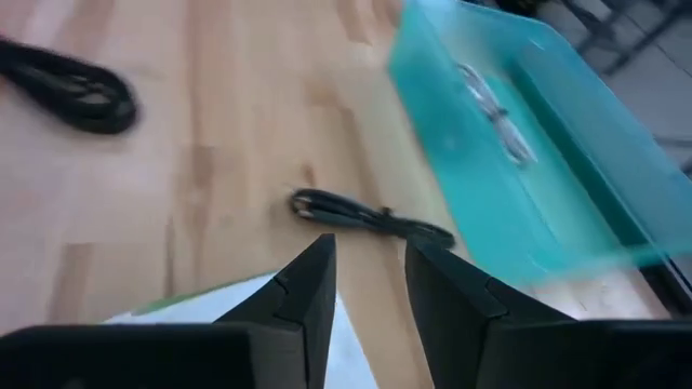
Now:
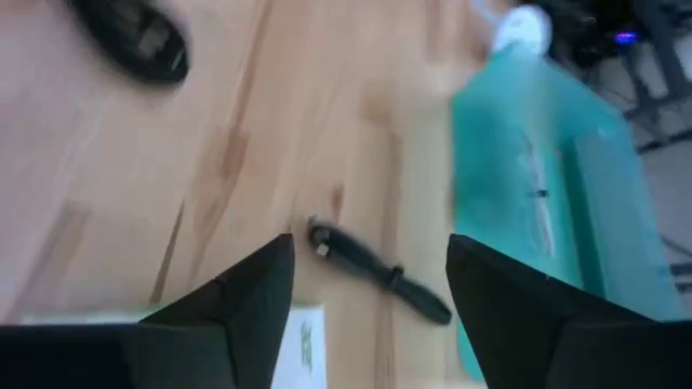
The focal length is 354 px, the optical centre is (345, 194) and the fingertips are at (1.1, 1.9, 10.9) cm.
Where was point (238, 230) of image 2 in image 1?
[226, 223]
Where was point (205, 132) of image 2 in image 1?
[173, 153]
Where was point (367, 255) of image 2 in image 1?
[351, 206]
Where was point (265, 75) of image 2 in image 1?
[209, 96]
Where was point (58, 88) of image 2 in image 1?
[33, 156]
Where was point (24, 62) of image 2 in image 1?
out of view
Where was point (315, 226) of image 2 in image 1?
[294, 197]
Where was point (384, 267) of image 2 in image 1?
[372, 213]
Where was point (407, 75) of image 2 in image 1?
[336, 58]
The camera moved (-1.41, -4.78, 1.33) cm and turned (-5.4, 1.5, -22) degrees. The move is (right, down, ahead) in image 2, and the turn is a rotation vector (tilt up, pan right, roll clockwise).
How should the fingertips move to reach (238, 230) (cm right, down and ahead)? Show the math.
In image 1: (226, 223)
Lens distortion: small
With the camera's turn undone = (226, 223) rotated by (5.4, -1.5, 22) degrees = (220, 142)
Disparity in y = 142 - 230 = -88 px
Pixels from centre = 142 - 194 = -52 px
Depth = (focal length * move down - pixels from centre * move ahead) / disparity = (354 * (-4.78) - (-52) * 1.33) / (-88) = (-1692.12 - (-69.16)) / (-88) = -1622.96 / (-88) = 18.4 cm
Right of the camera = (x - centre x) * depth / focal length = (238 - 345) * 18.4 / 354 = -5.6 cm
Down from the camera = (y - centre y) * depth / focal length = (230 - 194) * 18.4 / 354 = 1.9 cm
Offset = (right, down, depth) - fingertips = (-5.6, 1.9, 18.4) - (1.1, 1.9, 10.9) = (-6.7, 0.0, 7.5) cm
Between the fingers? no
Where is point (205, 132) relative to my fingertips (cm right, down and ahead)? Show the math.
In image 1: (173, 153)
Lens distortion: small
With the camera's turn undone = (173, 153) rotated by (5.4, -1.5, 22) degrees = (193, 53)
Disparity in y = 53 - 132 = -79 px
Pixels from centre = 53 - 194 = -141 px
Depth = (focal length * move down - pixels from centre * move ahead) / disparity = (354 * (-4.78) - (-141) * 1.33) / (-79) = (-1692.12 - (-187.53)) / (-79) = -1504.59 / (-79) = 19.0 cm
Right of the camera = (x - centre x) * depth / focal length = (205 - 345) * 19.0 / 354 = -7.5 cm
Down from the camera = (y - centre y) * depth / focal length = (132 - 194) * 19.0 / 354 = -3.3 cm
Offset = (right, down, depth) - fingertips = (-7.5, -3.3, 19.0) - (1.1, 1.9, 10.9) = (-8.6, -5.2, 8.1) cm
Between the fingers? no
